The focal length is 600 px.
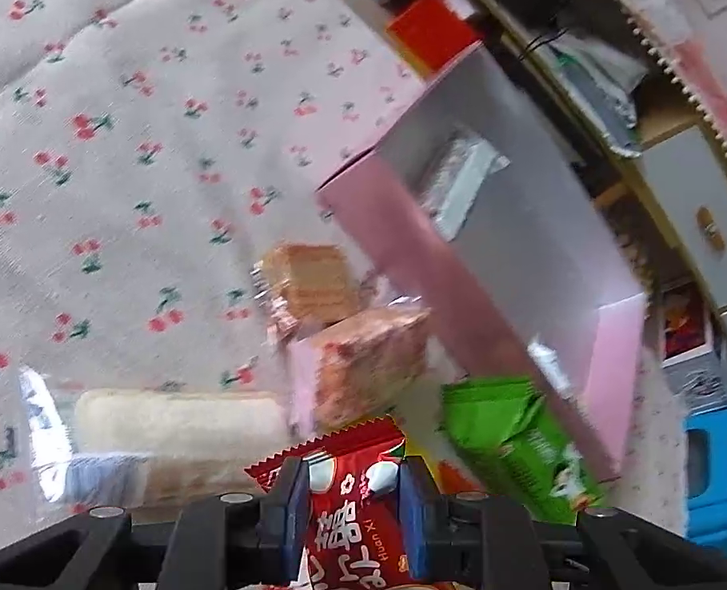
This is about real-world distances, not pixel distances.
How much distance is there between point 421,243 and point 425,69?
893 mm

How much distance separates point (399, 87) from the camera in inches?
15.05

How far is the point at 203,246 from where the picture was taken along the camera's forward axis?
23.8cm

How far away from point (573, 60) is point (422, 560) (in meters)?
1.07

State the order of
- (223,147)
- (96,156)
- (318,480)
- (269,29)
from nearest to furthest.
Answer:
(318,480), (96,156), (223,147), (269,29)

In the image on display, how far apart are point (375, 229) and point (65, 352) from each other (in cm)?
15.9

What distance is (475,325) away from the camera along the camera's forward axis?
30.1cm

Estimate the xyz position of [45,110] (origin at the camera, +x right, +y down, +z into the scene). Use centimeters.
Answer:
(-12.8, -7.7, 20.9)

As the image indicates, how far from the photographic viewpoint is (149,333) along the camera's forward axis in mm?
209

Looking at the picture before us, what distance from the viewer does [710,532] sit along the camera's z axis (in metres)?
1.12

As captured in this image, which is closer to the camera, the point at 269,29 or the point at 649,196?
the point at 269,29

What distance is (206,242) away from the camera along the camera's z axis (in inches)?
9.43

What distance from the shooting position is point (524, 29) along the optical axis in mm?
966

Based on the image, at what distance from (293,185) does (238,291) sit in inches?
2.77

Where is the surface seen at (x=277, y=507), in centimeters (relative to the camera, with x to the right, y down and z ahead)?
(-1.6, 4.0, 10.6)

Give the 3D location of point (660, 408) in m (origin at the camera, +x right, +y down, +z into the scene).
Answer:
(0.276, 0.102, 0.499)

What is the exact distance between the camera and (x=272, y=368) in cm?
24.0

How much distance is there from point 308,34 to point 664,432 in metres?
0.44

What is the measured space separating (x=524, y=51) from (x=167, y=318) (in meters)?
0.97

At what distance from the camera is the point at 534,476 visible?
0.895ft

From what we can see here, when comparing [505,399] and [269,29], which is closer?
[505,399]

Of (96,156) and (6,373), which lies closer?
(6,373)

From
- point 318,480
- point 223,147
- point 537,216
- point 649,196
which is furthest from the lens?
point 649,196
